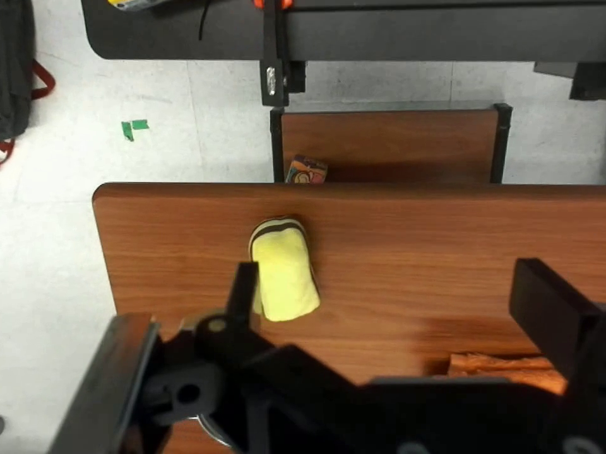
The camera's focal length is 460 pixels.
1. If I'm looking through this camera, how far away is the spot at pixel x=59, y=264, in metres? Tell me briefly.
Relative to the camera, the spot at pixel x=59, y=264 sits at a depth of 1.357m.
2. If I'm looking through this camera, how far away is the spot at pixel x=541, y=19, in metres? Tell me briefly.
The z-distance from the camera to the spot at pixel x=541, y=19 is 0.320m.
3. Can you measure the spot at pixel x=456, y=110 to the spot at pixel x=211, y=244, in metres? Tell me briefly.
As the crow flies, the spot at pixel x=456, y=110 to the spot at pixel x=211, y=244 is 0.737m.
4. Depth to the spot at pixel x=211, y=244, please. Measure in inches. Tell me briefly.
The spot at pixel x=211, y=244 has a depth from the camera of 16.5in.
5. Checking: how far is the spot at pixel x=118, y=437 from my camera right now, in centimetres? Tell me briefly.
From where the picture was taken, the spot at pixel x=118, y=437 is about 8.0cm away.
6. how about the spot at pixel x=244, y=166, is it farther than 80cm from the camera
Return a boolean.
true
